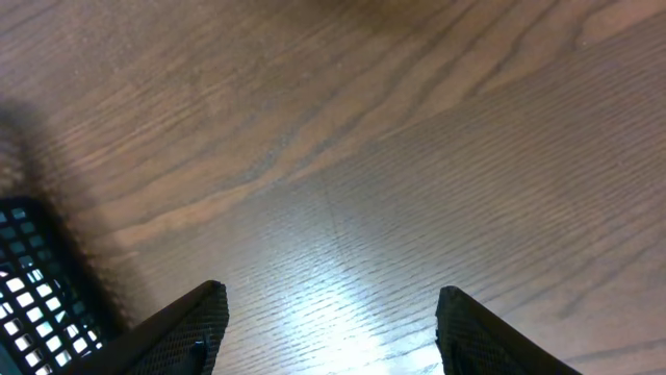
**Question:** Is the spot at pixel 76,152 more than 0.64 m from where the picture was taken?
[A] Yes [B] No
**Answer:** B

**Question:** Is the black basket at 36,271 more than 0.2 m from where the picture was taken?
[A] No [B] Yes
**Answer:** B

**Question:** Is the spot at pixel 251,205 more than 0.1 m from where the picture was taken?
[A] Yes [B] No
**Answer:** A

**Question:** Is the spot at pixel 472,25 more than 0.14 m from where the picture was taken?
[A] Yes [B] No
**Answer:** A

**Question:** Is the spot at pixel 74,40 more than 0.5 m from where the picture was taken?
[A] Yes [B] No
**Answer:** B

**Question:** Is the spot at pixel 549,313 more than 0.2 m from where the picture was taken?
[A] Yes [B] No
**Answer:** A

